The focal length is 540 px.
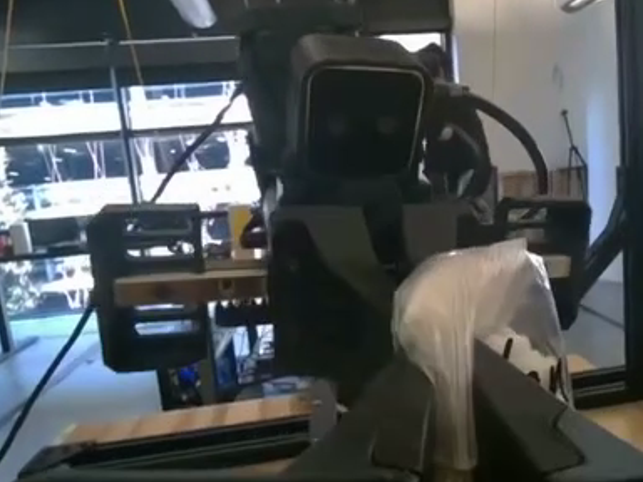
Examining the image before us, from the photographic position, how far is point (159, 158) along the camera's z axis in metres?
4.32

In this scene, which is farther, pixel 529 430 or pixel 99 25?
pixel 99 25

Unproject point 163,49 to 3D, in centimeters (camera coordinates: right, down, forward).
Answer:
(-114.5, -141.7, 426.5)

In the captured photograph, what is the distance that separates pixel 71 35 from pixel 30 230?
1451 millimetres

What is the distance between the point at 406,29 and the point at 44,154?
2882 mm

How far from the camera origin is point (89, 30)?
4267 millimetres

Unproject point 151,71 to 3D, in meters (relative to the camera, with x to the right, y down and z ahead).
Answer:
(-1.234, -1.258, 4.281)

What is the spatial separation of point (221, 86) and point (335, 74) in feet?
14.09

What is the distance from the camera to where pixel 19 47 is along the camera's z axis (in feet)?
14.10

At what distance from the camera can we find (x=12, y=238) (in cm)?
403.3

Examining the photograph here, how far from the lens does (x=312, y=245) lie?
17.6cm

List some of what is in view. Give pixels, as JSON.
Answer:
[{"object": "packet", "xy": [471, 320]}]

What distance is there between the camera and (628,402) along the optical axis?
24.65 inches

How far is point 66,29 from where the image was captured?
14.020ft

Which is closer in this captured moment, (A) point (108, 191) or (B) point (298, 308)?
(B) point (298, 308)

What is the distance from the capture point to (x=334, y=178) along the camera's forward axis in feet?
0.71

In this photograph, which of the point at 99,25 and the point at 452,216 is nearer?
the point at 452,216

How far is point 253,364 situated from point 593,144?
122.84 inches
